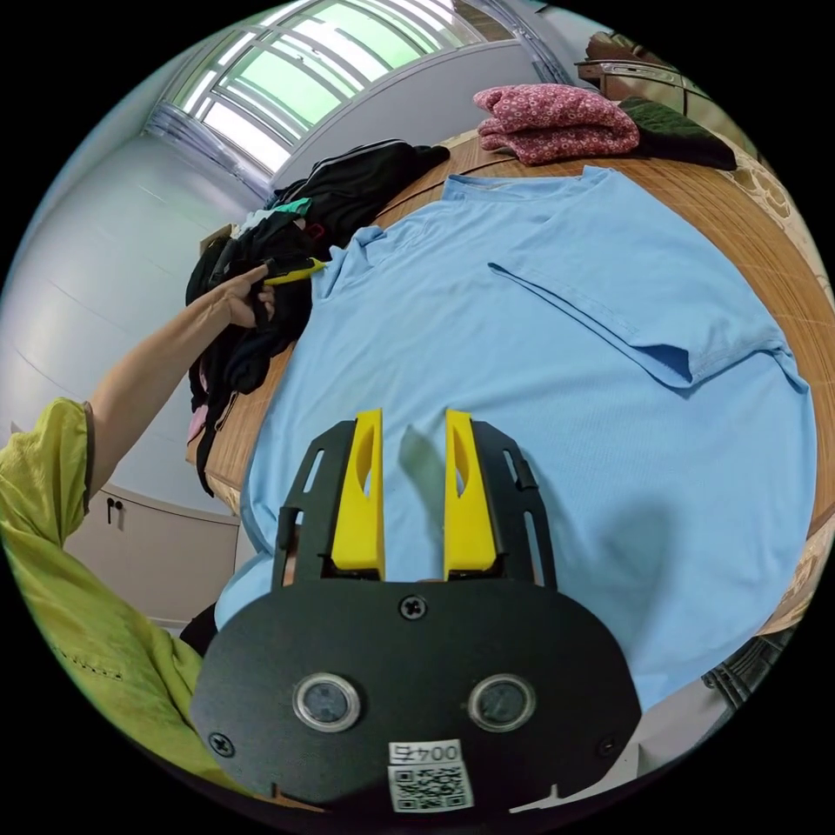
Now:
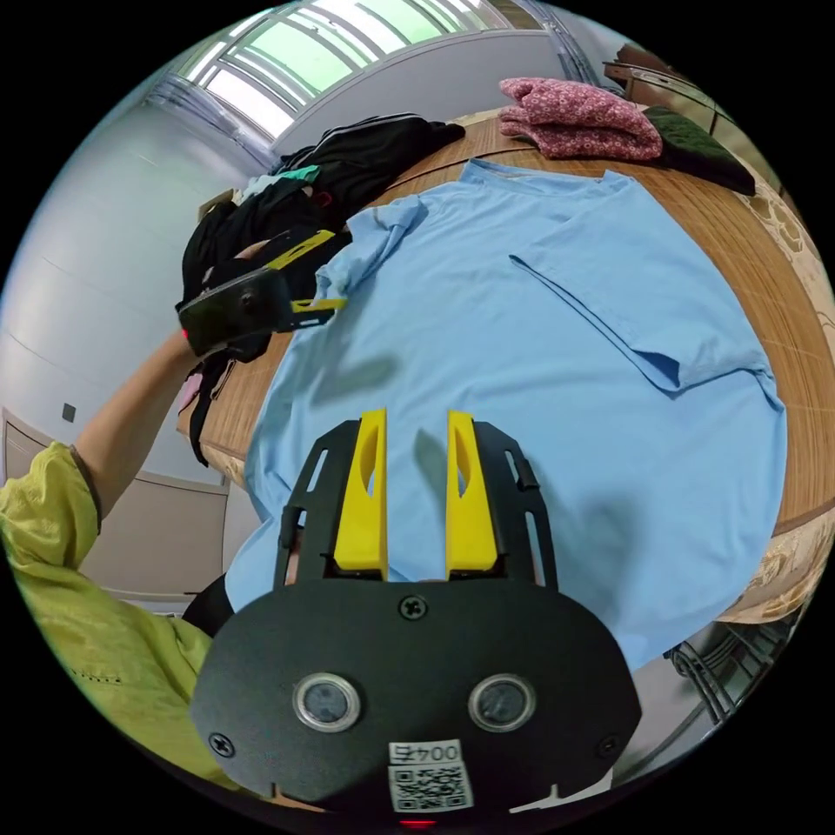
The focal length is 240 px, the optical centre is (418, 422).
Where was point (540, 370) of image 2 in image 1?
[527, 380]
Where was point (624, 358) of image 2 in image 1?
[623, 357]
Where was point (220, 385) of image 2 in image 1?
[223, 418]
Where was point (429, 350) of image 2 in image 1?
[409, 370]
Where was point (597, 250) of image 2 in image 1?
[581, 245]
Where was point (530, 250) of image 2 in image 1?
[509, 255]
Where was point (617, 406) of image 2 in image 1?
[619, 412]
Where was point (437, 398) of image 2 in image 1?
[416, 422]
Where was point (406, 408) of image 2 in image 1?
[386, 434]
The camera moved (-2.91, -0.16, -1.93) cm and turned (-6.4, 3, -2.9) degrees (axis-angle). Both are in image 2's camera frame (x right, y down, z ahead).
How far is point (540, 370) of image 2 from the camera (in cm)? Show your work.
Same point in image 1: (527, 380)
Lens distortion: too large to triangulate
Depth ≈ 18.4 cm
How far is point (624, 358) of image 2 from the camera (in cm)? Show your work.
Same point in image 1: (623, 357)
Lens distortion: too large to triangulate
Depth ≈ 15.0 cm
